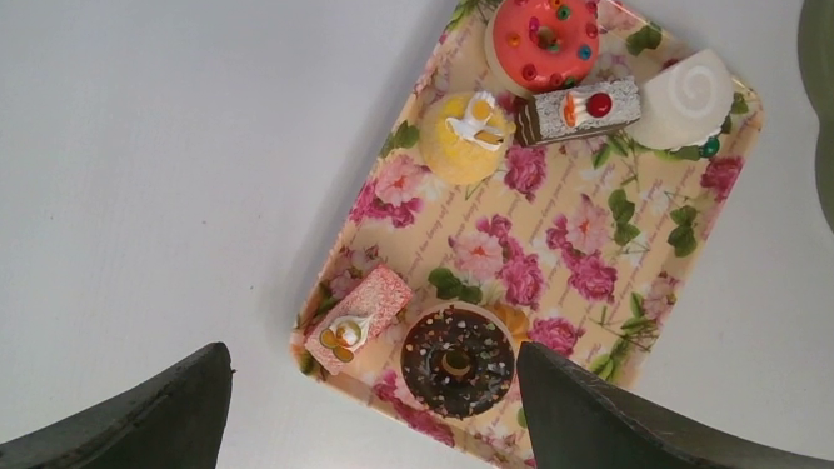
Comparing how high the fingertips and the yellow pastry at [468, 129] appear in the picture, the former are lower.
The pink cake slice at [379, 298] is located 15.3 cm from the end effector's fingertips.
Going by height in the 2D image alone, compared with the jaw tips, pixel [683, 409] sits lower.
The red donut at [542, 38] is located 25.2 cm from the end effector's fingertips.
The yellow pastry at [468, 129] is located 19.6 cm from the end effector's fingertips.
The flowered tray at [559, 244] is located 23.5 cm from the end effector's fingertips.
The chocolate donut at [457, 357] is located 16.6 cm from the end effector's fingertips.
